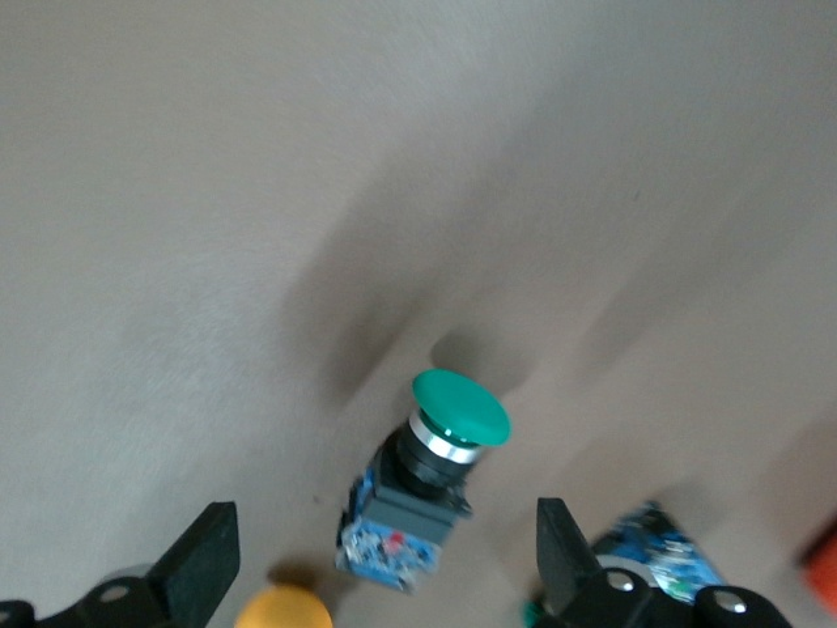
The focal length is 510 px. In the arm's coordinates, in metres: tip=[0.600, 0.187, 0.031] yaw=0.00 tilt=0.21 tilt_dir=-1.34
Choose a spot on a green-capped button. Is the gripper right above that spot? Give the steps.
Green-capped button: pixel (425, 486)
Going straight down, the gripper lands at: (391, 481)
Error right in the image ≈ 0.012 m
Error up in the image ≈ -0.002 m
Image right, in the arm's axes = (cos(yaw), sin(yaw)) = (cos(0.00), sin(0.00)) = (1.000, 0.000)
Image up, in the arm's axes = (-sin(yaw), cos(yaw)) = (0.000, 1.000)
Move = error right · image right + error up · image up = 0.012 · (1.000, 0.000) + (-0.002) · (0.000, 1.000) = (0.012, -0.002) m
Target = tip + move = (0.600, 0.187) + (0.012, -0.002) = (0.612, 0.185) m
Distance to move = √(0.012² + (-0.002)²) = 0.012 m
Lined up (within 0.02 m)? 0.012 < 0.02, so yes
